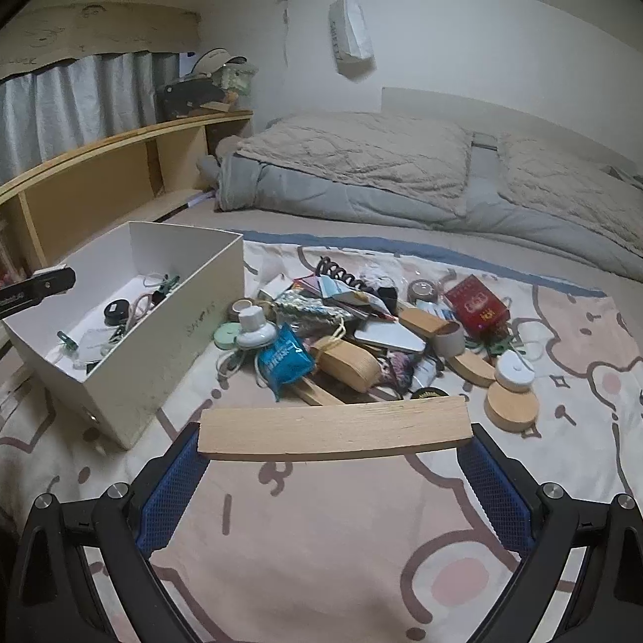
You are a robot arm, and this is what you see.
1. Find the true width of the wooden block located at (350, 432). In cm, please.
1.8 centimeters
2. From the camera, how far is the red box located at (480, 311), in cm?
37.3 centimeters
